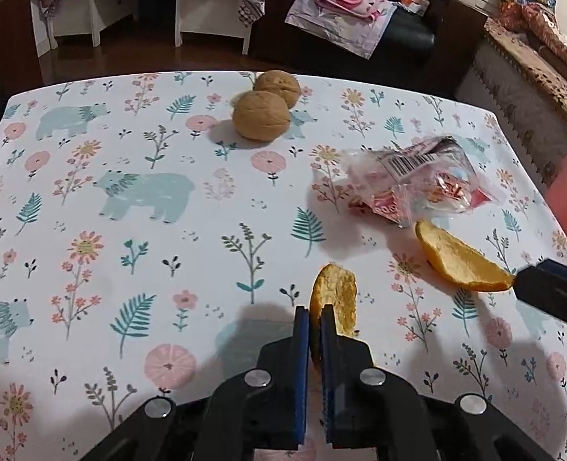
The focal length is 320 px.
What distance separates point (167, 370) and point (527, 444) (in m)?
0.134

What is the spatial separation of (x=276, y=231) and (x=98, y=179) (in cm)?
12.0

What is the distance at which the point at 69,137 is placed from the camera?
7.86 inches

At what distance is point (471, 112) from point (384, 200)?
23.7 centimetres

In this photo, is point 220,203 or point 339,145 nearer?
point 220,203

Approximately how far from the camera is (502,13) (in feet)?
3.590

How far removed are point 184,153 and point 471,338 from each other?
212 mm

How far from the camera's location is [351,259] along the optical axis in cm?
17.6

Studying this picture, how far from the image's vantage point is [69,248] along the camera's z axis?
151mm

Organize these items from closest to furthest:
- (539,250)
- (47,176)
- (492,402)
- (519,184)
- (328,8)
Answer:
(492,402) < (47,176) < (539,250) < (519,184) < (328,8)

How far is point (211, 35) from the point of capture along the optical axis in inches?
56.71

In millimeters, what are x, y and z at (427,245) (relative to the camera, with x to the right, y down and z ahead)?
(82, 8, 171)

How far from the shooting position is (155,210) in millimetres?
175

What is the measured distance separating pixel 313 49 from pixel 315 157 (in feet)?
3.994

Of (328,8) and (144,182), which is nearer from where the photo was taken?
(144,182)

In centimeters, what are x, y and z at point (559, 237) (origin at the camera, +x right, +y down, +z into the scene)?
(24.4, 0.5, 20.9)

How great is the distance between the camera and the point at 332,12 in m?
1.024

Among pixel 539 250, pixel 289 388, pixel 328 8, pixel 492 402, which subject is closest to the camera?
pixel 289 388

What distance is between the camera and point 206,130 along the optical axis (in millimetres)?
220

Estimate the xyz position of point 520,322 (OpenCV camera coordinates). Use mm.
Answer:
(154, 61, 163)

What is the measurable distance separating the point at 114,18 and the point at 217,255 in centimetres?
196.8

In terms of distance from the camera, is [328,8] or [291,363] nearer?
[291,363]

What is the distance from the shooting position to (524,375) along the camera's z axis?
14.0cm
